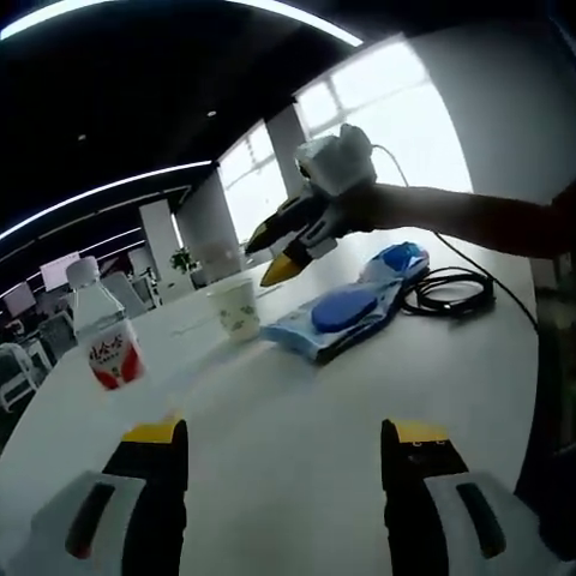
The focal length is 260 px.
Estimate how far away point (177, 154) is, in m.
3.511
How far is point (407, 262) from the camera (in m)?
0.422
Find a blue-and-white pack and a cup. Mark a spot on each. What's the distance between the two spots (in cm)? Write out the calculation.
Blue-and-white pack: pixel (347, 315), depth ≈ 31.7 cm
Cup: pixel (232, 300), depth ≈ 34.3 cm
Gap across the image ≈ 15.3 cm
Depth gap = 34.3 − 31.7 = 2.6 cm
Straight-line distance = √(gap across the image² + depth gap²) = √(15.3² + 2.6²) = 15.5 cm
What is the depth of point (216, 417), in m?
0.214
